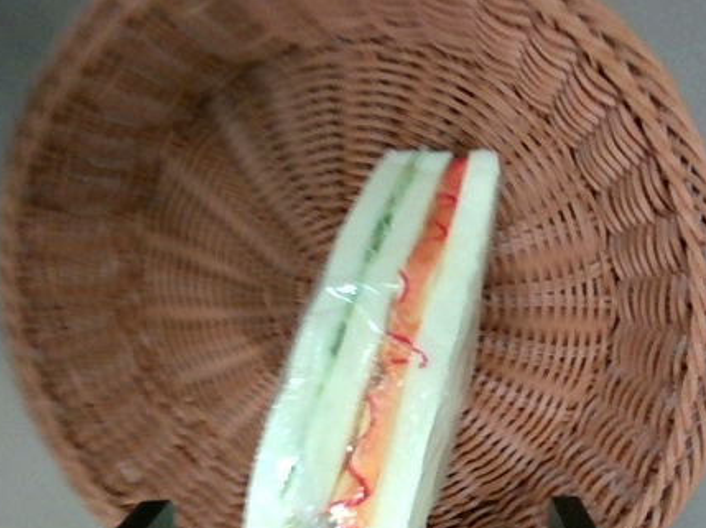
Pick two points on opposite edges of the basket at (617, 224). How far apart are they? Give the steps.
Real size ≈ 28.3 cm
Opposite edges: (71, 32), (669, 525)
Apparent size = √((669 − 71)² + (525 − 32)²) = 775 px
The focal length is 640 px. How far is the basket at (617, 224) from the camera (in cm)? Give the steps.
Distance from the camera = focal length × real size ÷ apparent size = 640 × 28.3 ÷ 775 = 23.4 cm
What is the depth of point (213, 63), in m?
0.256
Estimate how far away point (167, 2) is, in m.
0.228
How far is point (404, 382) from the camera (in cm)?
18.7
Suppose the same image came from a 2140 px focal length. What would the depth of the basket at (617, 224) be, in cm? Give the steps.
Distance from the camera = focal length × real size ÷ apparent size = 2140 × 28.3 ÷ 775 = 78.1 cm
